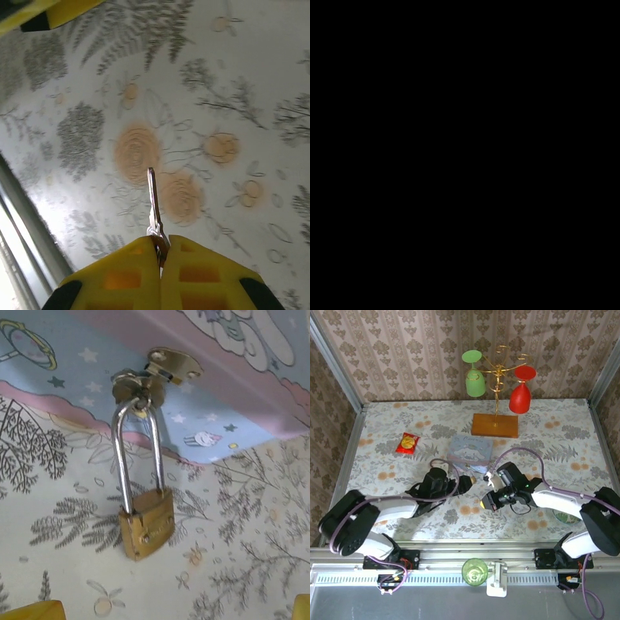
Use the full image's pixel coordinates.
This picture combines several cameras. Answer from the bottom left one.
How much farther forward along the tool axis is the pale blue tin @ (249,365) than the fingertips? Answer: ~6.1 cm
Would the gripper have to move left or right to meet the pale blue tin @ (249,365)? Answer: right
